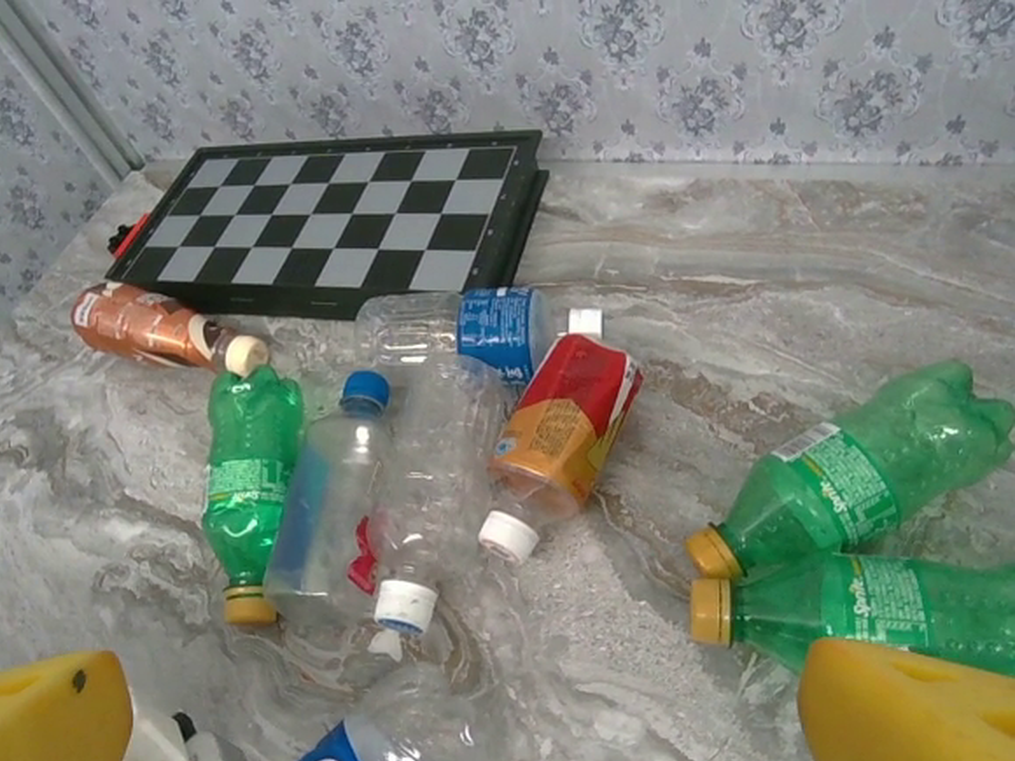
[INFO] width (the orange-brown bottle at (130, 322)): 5.0 cm.
[INFO] further back: the checkerboard at (298, 228) or the green bottle at (846, 481): The checkerboard.
[INFO] the orange-brown bottle at (130, 322) tip-to-tip length: 16.4 cm.
[INFO] depth of the orange-brown bottle at (130, 322): 52.9 cm.
[INFO] range the checkerboard at (298, 228) to the orange-brown bottle at (130, 322): 15.3 cm.
